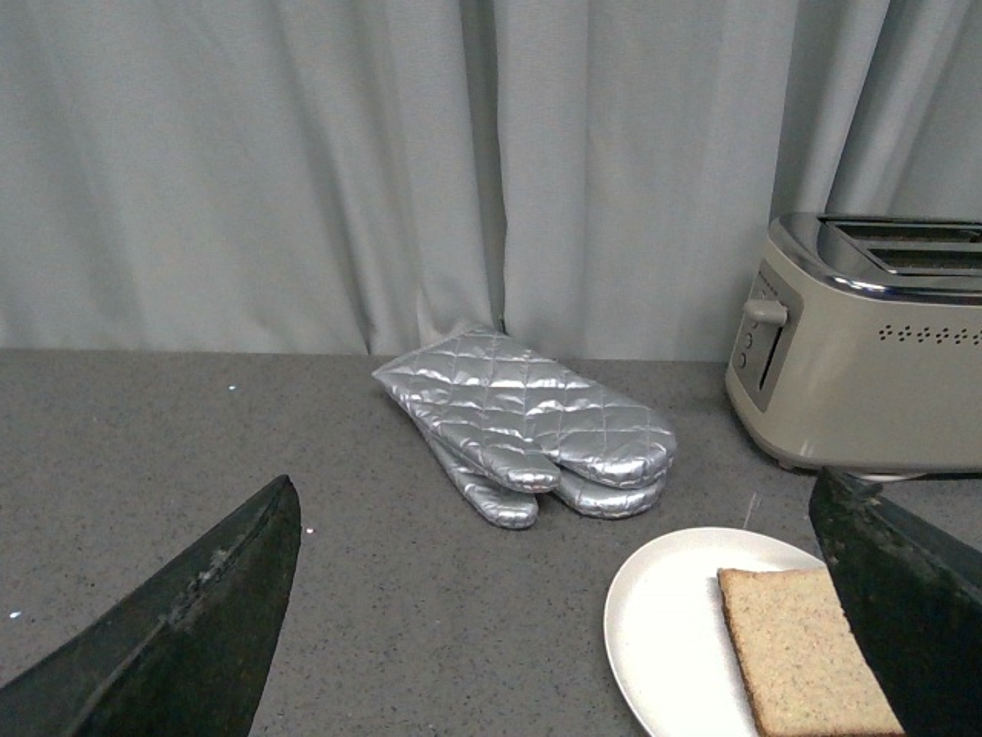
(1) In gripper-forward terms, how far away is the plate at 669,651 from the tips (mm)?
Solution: 170
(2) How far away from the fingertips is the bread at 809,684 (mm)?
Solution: 348
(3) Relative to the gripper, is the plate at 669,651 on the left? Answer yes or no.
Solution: No
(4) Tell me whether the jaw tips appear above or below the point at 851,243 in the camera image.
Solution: Below
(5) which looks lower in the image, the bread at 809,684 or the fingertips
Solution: The bread at 809,684
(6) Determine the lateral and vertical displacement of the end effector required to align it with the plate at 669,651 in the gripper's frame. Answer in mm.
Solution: right: 105 / down: 279
